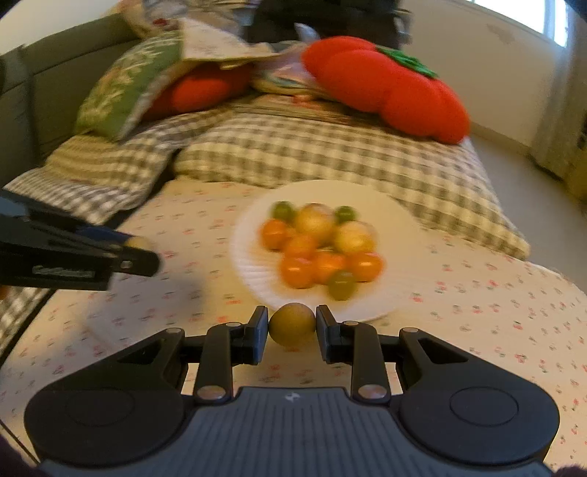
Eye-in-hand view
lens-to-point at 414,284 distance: 241mm
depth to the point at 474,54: 1305mm
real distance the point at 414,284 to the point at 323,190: 178mm
